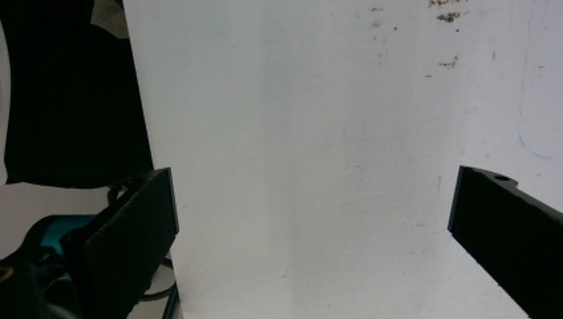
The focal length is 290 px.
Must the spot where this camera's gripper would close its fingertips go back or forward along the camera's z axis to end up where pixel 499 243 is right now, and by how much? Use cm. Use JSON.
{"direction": "back", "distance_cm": 3.4}

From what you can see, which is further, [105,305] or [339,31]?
[339,31]

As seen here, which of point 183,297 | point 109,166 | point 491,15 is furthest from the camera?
point 109,166

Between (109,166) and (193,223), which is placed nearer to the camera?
(193,223)

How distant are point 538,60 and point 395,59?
0.367 feet

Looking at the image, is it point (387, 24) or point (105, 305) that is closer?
point (105, 305)

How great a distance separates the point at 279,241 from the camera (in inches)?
10.09

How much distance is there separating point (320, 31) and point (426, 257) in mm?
218

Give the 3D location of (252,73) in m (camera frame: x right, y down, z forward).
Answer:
(-0.022, -0.065, 0.222)

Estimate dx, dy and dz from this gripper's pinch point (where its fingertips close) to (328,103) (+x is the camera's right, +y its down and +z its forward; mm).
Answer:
(29, -51, 115)

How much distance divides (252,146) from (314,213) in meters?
0.078

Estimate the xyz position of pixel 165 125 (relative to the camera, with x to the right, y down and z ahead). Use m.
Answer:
(-0.093, -0.027, 0.231)

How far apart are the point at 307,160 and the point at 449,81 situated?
12.7 cm

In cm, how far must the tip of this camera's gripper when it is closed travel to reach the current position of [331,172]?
13.3

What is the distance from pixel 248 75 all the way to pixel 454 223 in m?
0.172

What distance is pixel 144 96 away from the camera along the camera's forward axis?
22.5 centimetres

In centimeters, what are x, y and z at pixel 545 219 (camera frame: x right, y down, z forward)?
(6.0, 1.4, 6.5)

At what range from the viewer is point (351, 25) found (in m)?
0.214

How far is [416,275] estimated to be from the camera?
268mm

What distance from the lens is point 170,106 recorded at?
227 mm

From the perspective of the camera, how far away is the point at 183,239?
255mm

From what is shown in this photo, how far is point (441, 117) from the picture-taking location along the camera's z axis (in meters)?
0.232

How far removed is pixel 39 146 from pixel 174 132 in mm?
240

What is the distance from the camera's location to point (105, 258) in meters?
0.063

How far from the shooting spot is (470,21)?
214 millimetres

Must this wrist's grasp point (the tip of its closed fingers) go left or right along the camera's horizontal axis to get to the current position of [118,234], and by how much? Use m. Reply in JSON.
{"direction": "left", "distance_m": 0.047}

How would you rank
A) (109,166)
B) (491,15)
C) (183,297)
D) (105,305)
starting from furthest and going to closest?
(109,166) → (183,297) → (491,15) → (105,305)
